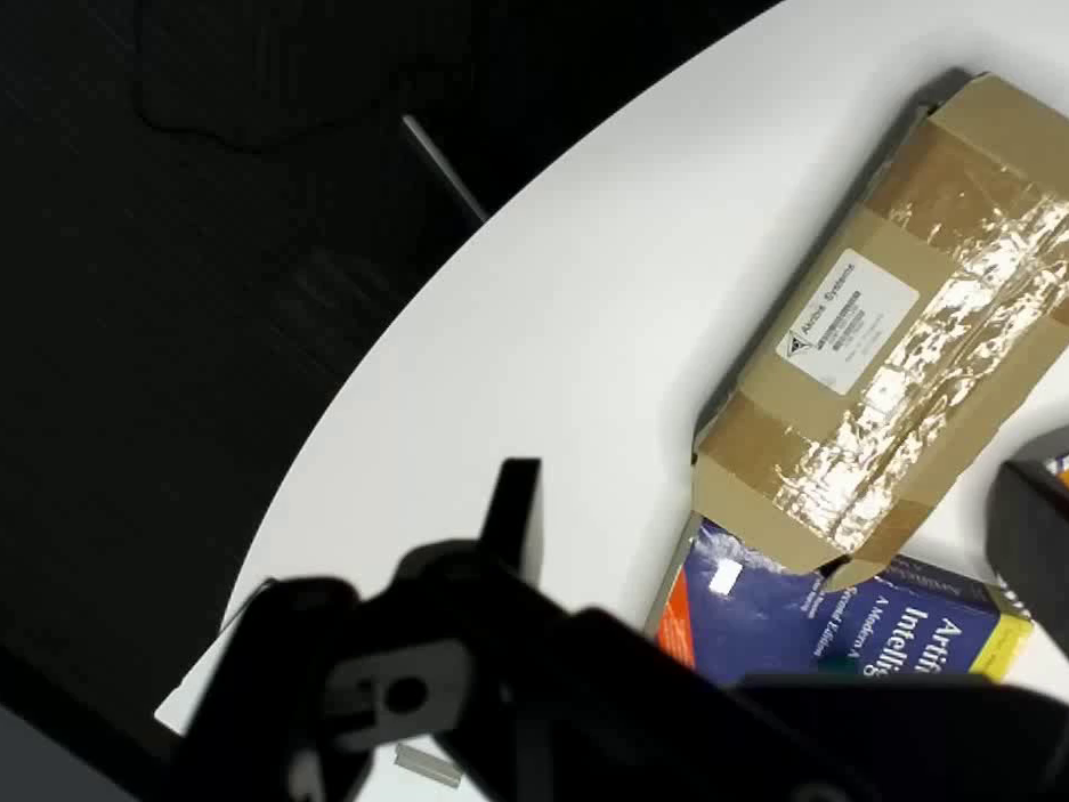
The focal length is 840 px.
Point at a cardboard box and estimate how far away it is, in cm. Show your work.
Location: (1002, 229)
Edge pixels: (820, 254), (1008, 414)
Apparent span = sqrt((1008 - 820)^2 + (414 - 254)^2) = 247 px
True span: about 14.9 cm
Depth = focal length * true span / apparent span = 840 * 14.9 / 247 = 50.7 cm
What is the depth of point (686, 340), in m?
0.572
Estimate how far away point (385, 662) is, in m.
0.110
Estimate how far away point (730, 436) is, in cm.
53.9
